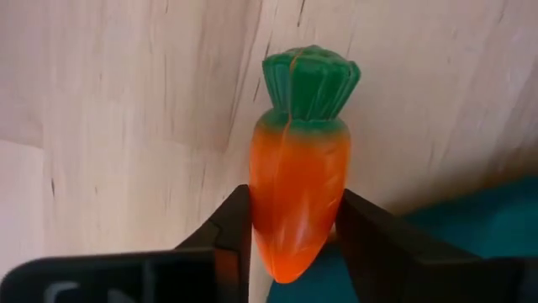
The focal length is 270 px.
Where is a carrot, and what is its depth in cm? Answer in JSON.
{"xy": [299, 146], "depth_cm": 8.2}
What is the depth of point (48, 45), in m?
0.12
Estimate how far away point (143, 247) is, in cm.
14.1
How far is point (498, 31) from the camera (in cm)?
10.3
